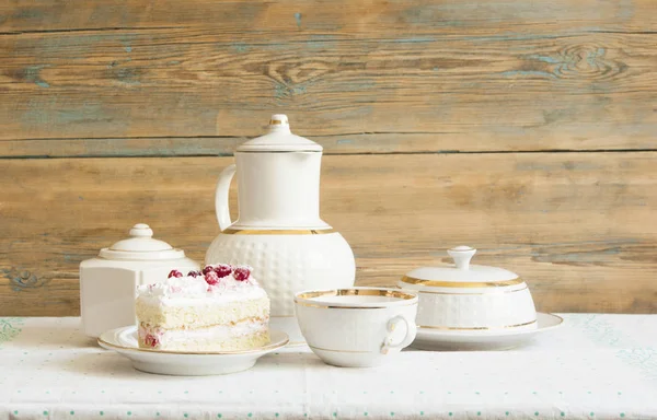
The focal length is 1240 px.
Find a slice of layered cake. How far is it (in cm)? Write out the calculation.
Position in the image: (204, 311)
Endpoints: (137, 315), (268, 307)
Span in pixels = √((268 − 137)² + (315 − 307)²) = 131 px
Physical span ≈ 11.5 cm
Distance = focal length × physical span / span in pixels = 1240 × 11.5 / 131 = 108.9 cm
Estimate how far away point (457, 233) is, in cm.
149.6
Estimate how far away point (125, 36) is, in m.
1.48
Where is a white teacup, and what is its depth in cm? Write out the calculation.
Position in the image: (357, 324)
Endpoints: (299, 323), (414, 325)
Span in pixels = √((414 − 299)² + (325 − 323)²) = 115 px
Physical span ≈ 9.9 cm
Distance = focal length × physical span / span in pixels = 1240 × 9.9 / 115 = 106.7 cm
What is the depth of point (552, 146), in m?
1.48
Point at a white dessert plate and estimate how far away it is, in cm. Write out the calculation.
Position in the image: (184, 359)
Endpoints: (99, 343), (283, 346)
Span in pixels = √((283 − 99)² + (346 − 343)²) = 184 px
Physical span ≈ 15.6 cm
Distance = focal length × physical span / span in pixels = 1240 × 15.6 / 184 = 105.1 cm
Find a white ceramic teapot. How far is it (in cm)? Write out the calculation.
Position in the image: (281, 222)
Endpoints: (271, 119), (301, 340)
Span in pixels = √((301 − 271)² + (340 − 119)²) = 223 px
Physical span ≈ 21.8 cm
Distance = focal length × physical span / span in pixels = 1240 × 21.8 / 223 = 121.2 cm
